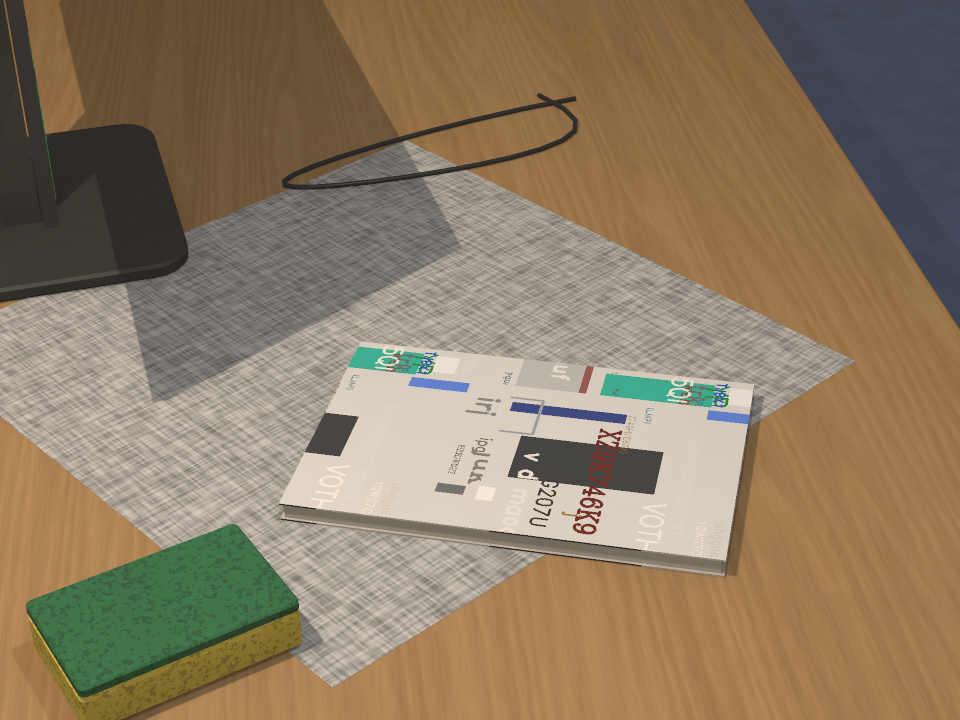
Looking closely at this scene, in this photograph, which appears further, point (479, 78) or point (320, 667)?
point (479, 78)

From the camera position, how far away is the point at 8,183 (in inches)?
46.32

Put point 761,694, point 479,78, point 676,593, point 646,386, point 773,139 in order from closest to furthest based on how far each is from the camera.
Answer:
point 761,694, point 676,593, point 646,386, point 773,139, point 479,78

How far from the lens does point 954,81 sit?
3.148 meters

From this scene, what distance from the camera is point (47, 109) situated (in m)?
1.368

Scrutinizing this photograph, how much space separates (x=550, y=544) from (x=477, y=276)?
28.2cm

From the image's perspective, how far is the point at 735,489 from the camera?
93.9cm

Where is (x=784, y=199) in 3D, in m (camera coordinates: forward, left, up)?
(1.229, -0.212, 0.111)

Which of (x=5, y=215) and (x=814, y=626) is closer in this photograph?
(x=814, y=626)

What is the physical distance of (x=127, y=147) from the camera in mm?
1289

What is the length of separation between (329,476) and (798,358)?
11.82 inches

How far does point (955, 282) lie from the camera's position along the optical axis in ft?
8.450

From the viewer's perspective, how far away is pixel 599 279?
1.143 metres

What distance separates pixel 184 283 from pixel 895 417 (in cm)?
45.7

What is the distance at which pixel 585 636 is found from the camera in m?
0.863

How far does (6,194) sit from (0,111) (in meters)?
0.060

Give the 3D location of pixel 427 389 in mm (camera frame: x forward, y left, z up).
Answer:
(1022, 30, -17)
